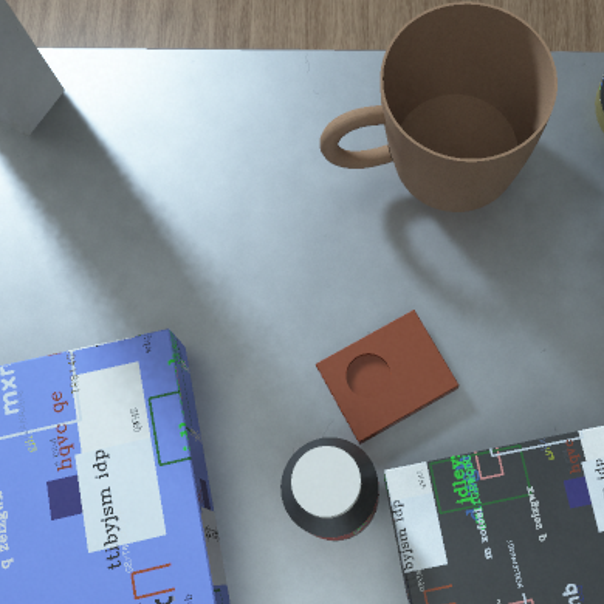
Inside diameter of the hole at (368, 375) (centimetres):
2.4
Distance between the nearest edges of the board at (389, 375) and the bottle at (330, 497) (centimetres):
0.7
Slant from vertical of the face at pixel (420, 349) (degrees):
90
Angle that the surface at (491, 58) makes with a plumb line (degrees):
5
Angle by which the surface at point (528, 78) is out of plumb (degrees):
4
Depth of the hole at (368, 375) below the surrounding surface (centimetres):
0.4
